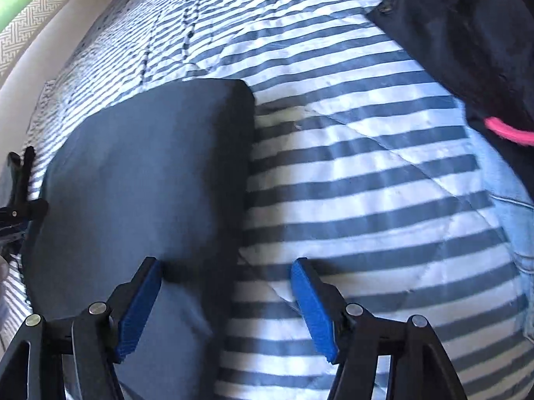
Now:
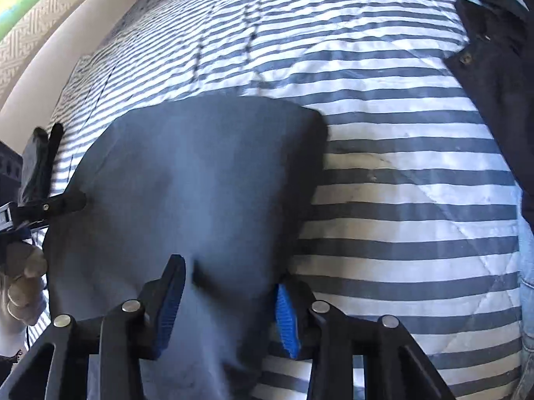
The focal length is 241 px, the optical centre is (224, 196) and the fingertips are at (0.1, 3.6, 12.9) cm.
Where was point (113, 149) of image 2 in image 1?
[73, 152]
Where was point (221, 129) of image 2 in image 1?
[162, 116]
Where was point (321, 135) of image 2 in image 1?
[248, 102]
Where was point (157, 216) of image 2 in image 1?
[115, 210]
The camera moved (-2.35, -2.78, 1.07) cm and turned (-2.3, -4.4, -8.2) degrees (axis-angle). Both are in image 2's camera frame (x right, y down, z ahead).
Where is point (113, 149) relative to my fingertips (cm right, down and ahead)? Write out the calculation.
Match in image 1: (73, 152)
Lens distortion: too large to triangulate
Estimated depth ≈ 19.6 cm
Right of the camera ≈ -9.8 cm
Down from the camera ≈ -4.1 cm
From the fingertips = (right, down, depth) - fingertips = (-9.8, -4.1, 19.6) - (0.1, 3.6, 12.9) = (-9.9, -7.7, 6.7) cm
If I closed now, would that point be between the fingertips? no
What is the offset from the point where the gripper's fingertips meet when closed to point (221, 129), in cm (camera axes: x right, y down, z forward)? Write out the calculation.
Match in image 1: (162, 116)
Lens distortion: too large to triangulate
Estimated depth ≈ 13.8 cm
Right of the camera = (x - centre x) * depth / focal length = (221 - 224) * 13.8 / 241 = -0.2 cm
Down from the camera = (y - centre y) * depth / focal length = (129 - 196) * 13.8 / 241 = -3.8 cm
From the fingertips = (right, down, depth) - fingertips = (-0.2, -3.8, 13.8) - (0.1, 3.6, 12.9) = (-0.3, -7.4, 0.9) cm
If I closed now, would that point be between the fingertips? no
